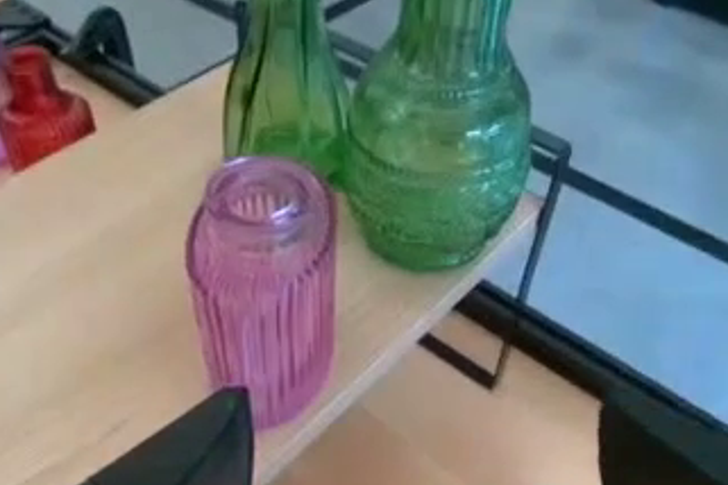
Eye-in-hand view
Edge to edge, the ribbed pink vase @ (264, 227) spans 44 mm.
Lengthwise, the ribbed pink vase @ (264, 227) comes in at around 90 mm.
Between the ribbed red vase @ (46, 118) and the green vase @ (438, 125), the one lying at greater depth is the ribbed red vase.
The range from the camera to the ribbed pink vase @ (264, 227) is 214 mm.
